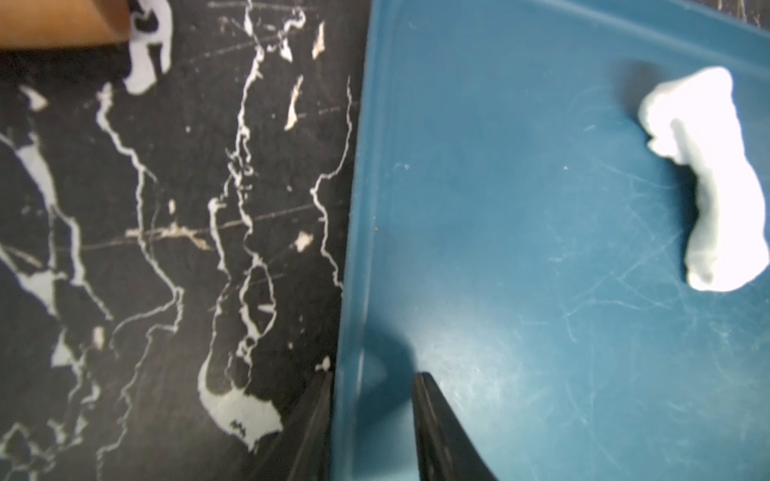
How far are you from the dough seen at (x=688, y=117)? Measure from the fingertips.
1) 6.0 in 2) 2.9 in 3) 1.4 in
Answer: 1
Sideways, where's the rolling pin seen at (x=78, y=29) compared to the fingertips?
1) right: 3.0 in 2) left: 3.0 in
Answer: 2
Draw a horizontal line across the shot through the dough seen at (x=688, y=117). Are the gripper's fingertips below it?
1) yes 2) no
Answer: 1
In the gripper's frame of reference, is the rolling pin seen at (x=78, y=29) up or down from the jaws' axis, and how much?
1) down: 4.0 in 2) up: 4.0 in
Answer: 2
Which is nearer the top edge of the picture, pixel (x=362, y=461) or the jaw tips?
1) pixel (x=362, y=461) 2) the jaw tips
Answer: 2
